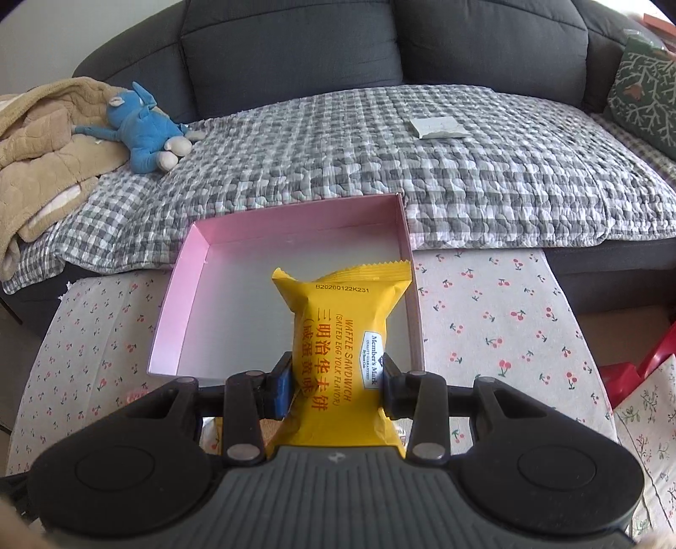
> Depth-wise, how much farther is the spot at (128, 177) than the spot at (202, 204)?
6.1 in farther.
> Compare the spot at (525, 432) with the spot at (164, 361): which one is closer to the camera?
It looks like the spot at (525, 432) is nearer.
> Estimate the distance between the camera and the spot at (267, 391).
It's roughly 3.9 in from the lens.
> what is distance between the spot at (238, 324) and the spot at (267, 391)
I'd say 9.2 in.
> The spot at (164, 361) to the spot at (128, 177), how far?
Somewhere around 20.5 in.
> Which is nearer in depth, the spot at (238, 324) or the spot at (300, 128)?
The spot at (238, 324) is in front.
